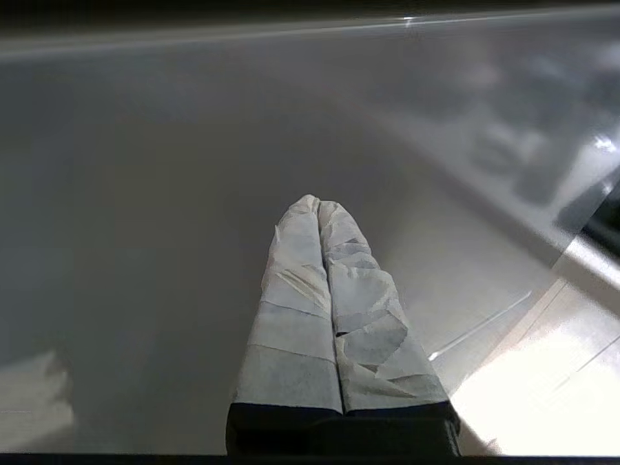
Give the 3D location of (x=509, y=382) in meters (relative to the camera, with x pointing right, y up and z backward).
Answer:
(0.602, -0.457, -1.306)

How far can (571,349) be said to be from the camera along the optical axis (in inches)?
55.43

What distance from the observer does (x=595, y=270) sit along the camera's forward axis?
0.556m

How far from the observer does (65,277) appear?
0.170 metres

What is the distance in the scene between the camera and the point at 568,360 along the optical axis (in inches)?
54.34

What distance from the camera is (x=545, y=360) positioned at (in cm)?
137.5

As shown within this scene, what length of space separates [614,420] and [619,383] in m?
0.141

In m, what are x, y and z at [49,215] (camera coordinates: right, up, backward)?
(-0.097, 0.006, -0.149)

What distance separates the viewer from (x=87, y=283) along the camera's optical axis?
17.7 centimetres

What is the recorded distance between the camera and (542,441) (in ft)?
3.839

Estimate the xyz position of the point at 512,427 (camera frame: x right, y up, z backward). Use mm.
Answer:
(562, -544, -1196)

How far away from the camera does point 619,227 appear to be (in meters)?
0.622

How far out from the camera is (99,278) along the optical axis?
0.178 m
